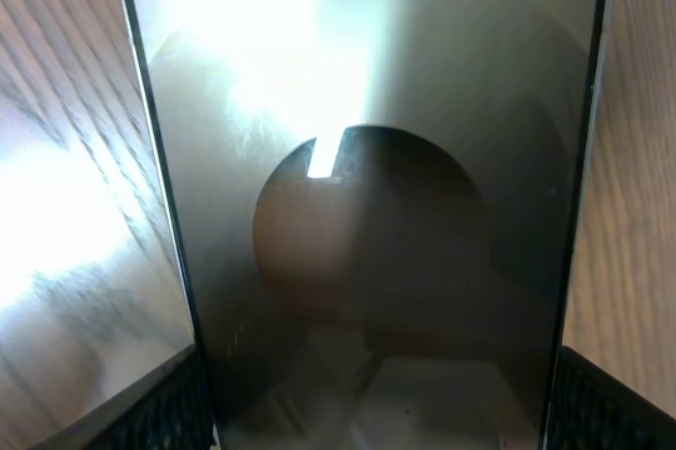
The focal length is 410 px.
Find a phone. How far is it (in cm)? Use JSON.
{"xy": [369, 125], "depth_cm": 7.1}
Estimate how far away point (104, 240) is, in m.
0.179
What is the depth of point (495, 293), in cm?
7.9
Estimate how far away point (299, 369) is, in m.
0.088
